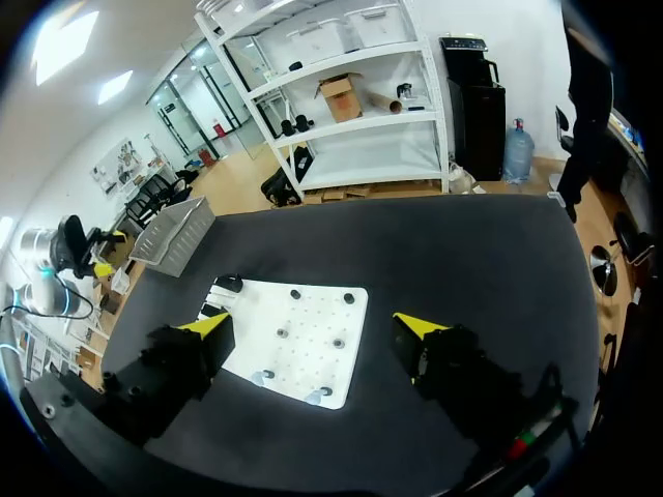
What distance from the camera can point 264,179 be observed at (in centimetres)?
240.5

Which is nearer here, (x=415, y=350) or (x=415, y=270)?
(x=415, y=350)

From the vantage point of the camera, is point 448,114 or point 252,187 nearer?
point 448,114

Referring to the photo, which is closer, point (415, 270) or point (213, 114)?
point (415, 270)

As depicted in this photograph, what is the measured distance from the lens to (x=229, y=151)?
397.7 cm

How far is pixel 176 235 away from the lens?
46.9cm

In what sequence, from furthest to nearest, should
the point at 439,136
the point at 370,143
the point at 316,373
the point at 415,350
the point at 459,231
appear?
the point at 370,143, the point at 439,136, the point at 459,231, the point at 316,373, the point at 415,350

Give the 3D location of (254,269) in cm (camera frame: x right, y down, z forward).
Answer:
(-11.8, 5.2, 38.8)

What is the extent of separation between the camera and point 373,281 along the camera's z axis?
0.942 feet

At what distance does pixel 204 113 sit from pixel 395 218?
15.423 ft

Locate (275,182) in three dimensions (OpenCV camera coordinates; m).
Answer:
(-0.385, -0.518, 1.855)

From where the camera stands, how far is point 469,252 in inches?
9.95

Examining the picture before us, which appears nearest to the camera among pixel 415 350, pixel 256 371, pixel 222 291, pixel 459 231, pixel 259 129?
pixel 415 350

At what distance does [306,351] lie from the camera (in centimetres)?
25.1

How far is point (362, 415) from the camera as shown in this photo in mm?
178

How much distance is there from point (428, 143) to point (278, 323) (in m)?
1.737

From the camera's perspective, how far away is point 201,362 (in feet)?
0.213

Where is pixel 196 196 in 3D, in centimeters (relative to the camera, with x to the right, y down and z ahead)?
(-199.6, -74.1, 312.2)

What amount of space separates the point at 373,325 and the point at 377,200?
0.755 feet

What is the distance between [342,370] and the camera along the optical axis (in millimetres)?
221

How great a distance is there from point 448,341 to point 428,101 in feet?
4.872

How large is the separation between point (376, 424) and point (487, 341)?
15.2 centimetres

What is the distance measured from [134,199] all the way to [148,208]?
2.405 feet
